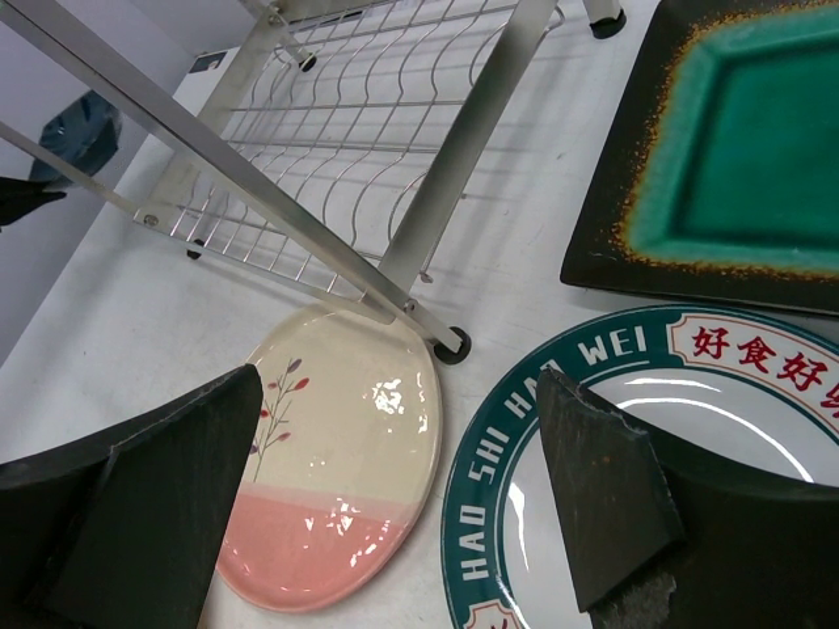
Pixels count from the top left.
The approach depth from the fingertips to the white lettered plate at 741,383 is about 3.8 cm.
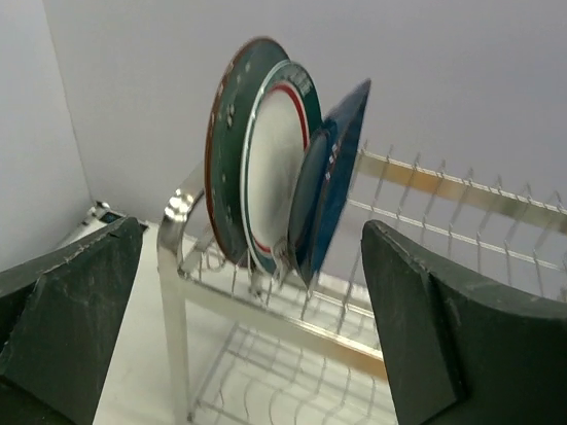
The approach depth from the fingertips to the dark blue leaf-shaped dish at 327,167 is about 13.8 cm.
